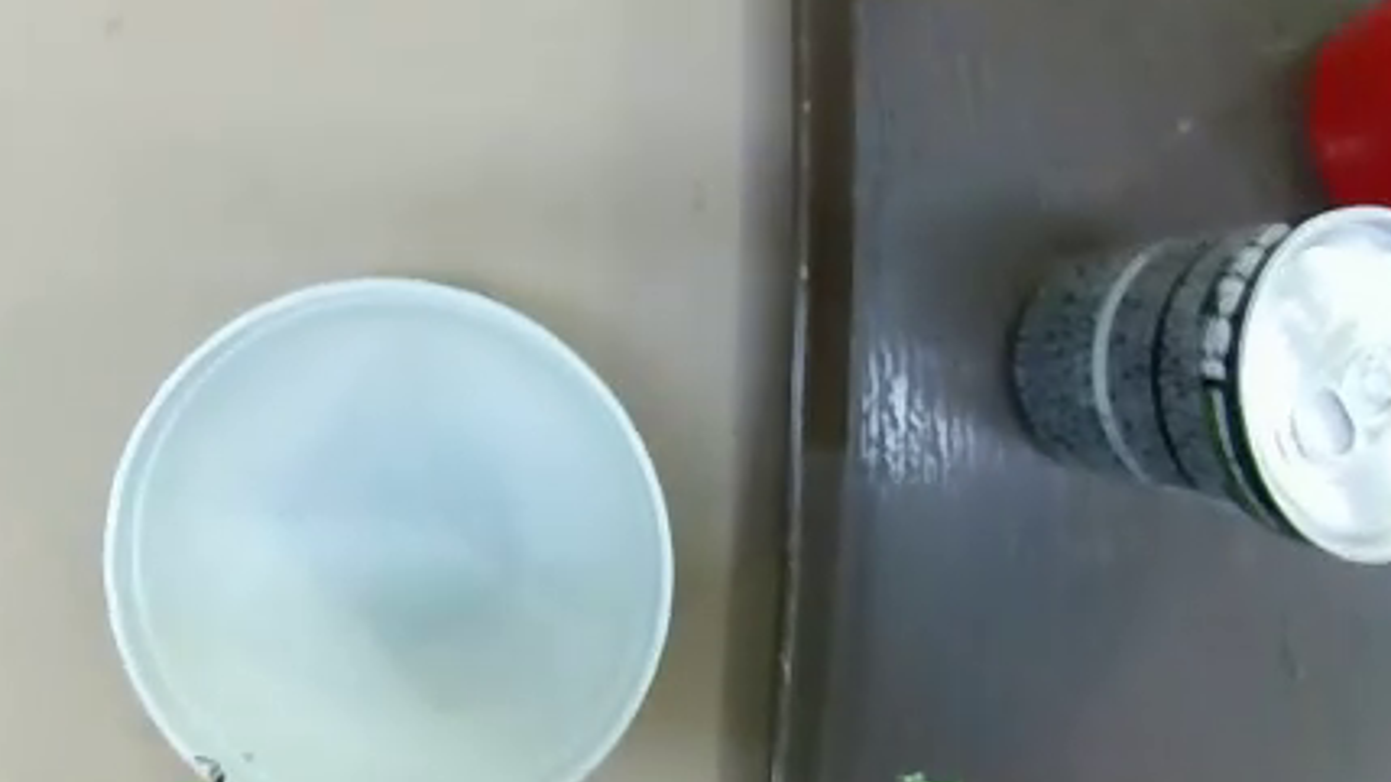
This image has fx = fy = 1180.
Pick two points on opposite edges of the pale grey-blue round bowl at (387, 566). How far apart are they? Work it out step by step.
Actual size ≈ 11.4 cm
Edges: (105, 566), (672, 566)
Size in pixels = 672 - 105 = 567 px
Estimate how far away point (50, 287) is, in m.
0.265
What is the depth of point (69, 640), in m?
0.277
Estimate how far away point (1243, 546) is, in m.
0.264
